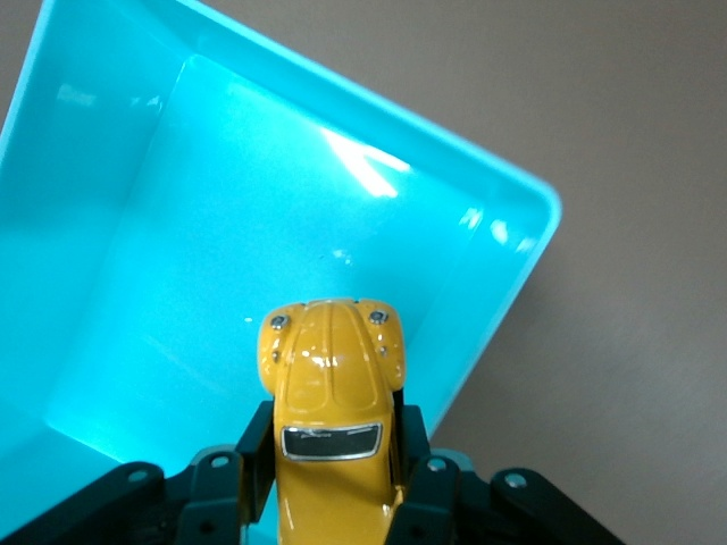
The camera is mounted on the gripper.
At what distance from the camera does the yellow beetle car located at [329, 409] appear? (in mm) 127 mm.
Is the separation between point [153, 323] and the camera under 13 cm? No.
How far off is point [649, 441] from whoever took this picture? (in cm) 31.2 cm.
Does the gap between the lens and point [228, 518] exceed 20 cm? No.
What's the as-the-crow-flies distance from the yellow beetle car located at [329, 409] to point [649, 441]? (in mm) 292 mm.
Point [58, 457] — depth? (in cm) 30.2 cm.
